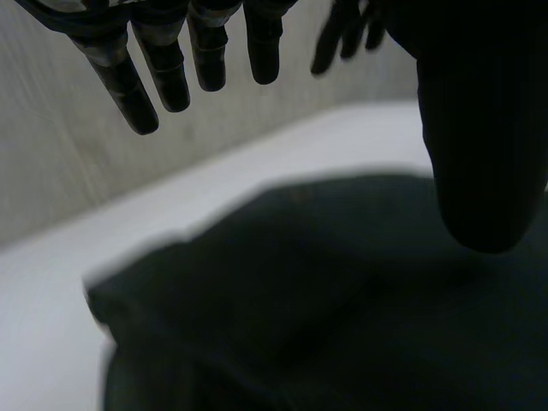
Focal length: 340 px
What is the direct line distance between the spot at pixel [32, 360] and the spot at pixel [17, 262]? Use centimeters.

Around 25.0 centimeters

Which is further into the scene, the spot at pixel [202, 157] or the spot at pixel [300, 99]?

The spot at pixel [300, 99]

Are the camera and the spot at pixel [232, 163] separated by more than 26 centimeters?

Yes

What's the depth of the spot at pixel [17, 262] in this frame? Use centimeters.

Around 47.0 centimeters

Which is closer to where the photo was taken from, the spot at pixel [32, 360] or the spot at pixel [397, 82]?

The spot at pixel [32, 360]

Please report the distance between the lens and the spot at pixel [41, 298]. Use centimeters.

Around 36.3 centimeters

